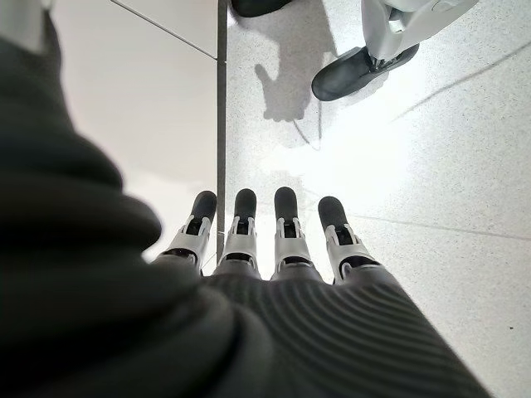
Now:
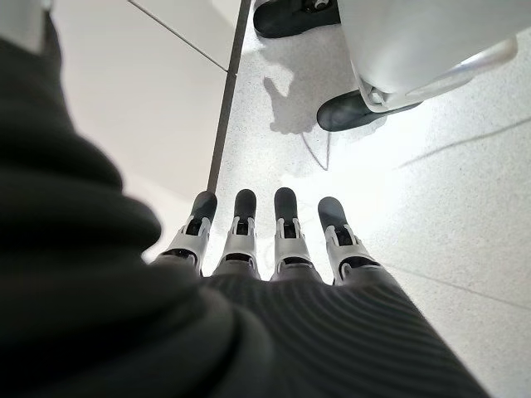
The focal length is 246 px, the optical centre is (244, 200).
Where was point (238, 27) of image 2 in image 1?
[219, 14]
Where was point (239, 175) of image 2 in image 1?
[244, 160]
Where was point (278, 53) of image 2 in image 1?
[263, 33]
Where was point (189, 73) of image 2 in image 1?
[181, 67]
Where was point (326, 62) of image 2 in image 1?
[312, 32]
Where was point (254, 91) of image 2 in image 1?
[245, 75]
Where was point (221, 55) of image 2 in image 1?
[209, 43]
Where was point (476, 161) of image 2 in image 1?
[478, 104]
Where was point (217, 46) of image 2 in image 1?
[204, 35]
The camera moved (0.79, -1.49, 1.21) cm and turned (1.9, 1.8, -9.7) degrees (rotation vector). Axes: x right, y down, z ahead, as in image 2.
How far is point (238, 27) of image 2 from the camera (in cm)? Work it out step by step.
Match in image 1: (219, 14)
Lens distortion: small
Corrected for the turn = (219, 14) rotated by (-1.9, -1.8, 9.7) degrees = (242, 24)
Disparity in x = 242 - 238 = 4 px, too small to triangulate
Depth by eye ~ 42.4 cm
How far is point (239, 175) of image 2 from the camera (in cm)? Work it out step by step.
Match in image 1: (244, 160)
Lens distortion: small
Corrected for the turn = (244, 160) rotated by (-1.9, -1.8, 9.7) degrees = (242, 168)
Disparity in y = 168 - 175 = -7 px, too small to triangulate
Depth by eye ~ 51.6 cm
